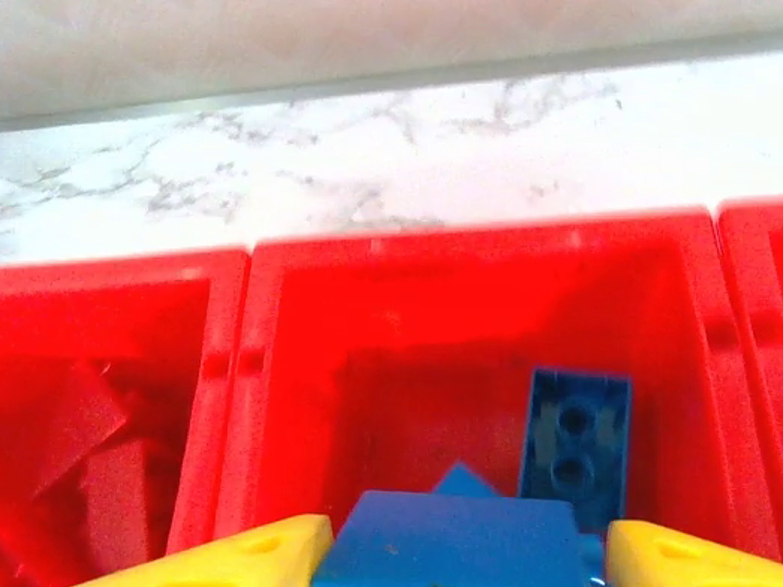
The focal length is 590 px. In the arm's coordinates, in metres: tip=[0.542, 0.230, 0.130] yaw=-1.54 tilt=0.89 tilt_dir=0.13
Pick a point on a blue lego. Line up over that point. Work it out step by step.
Blue lego: at (578, 415)
Going straight down, the gripper lands at: (470, 549)
Gap right in the image ≈ 0.022 m
Gap up in the image ≈ 0.046 m
Image right, in the arm's axes = (cos(yaw), sin(yaw)) = (cos(-1.54), sin(-1.54)) = (0.031, -1.000)
Image up, in the arm's axes = (-sin(yaw), cos(yaw)) = (1.000, 0.031)
Move = gap right × image right + gap up × image up = 0.022 × (0.031, -1.000) + 0.046 × (1.000, 0.031) = (0.047, -0.021) m
Goal = tip + move = (0.542, 0.230) + (0.047, -0.021) = (0.589, 0.209) m
Length of the move = √(0.047² + (-0.021)²) = 0.051 m
Lined up before the move (within 0.02 m)? 0.051 ≥ 0.02, so no
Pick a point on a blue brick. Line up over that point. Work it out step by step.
Blue brick: at (461, 482)
Going straight down, the gripper lands at: (470, 549)
Gap right in the image ≈ -0.013 m
Gap up in the image ≈ 0.024 m
Image right, in the arm's axes = (cos(yaw), sin(yaw)) = (cos(-1.54), sin(-1.54)) = (0.031, -1.000)
Image up, in the arm's axes = (-sin(yaw), cos(yaw)) = (1.000, 0.031)
Move = gap right × image right + gap up × image up = -0.013 × (0.031, -1.000) + 0.024 × (1.000, 0.031) = (0.024, 0.014) m
Goal = tip + move = (0.542, 0.230) + (0.024, 0.014) = (0.566, 0.244) m
Length of the move = √(0.024² + 0.014²) = 0.028 m
Lined up before the move (within 0.02 m)? 0.028 ≥ 0.02, so no
